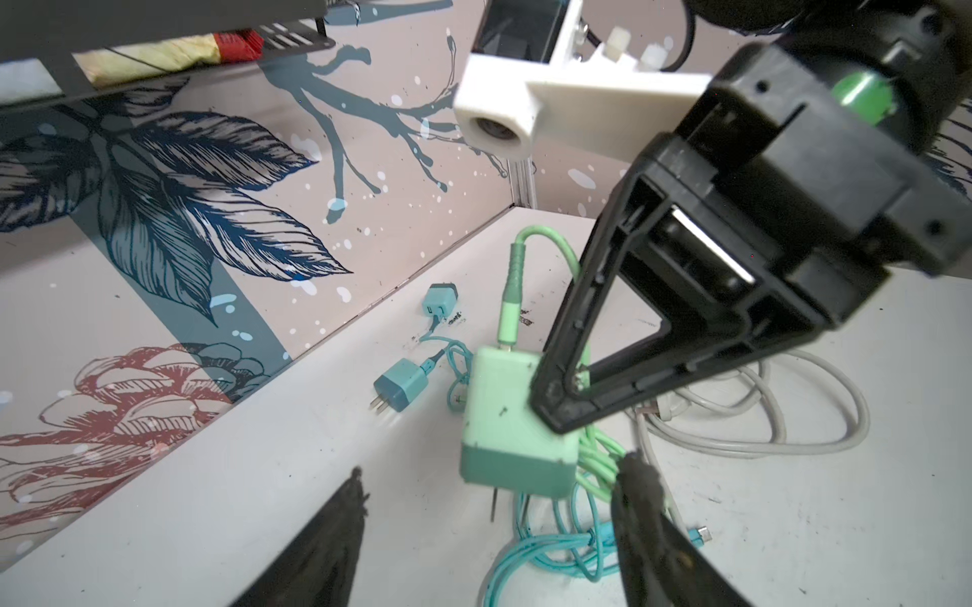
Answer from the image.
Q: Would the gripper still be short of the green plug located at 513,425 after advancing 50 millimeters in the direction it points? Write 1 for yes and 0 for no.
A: 0
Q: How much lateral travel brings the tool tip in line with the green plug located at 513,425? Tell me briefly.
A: 11 millimeters to the right or so.
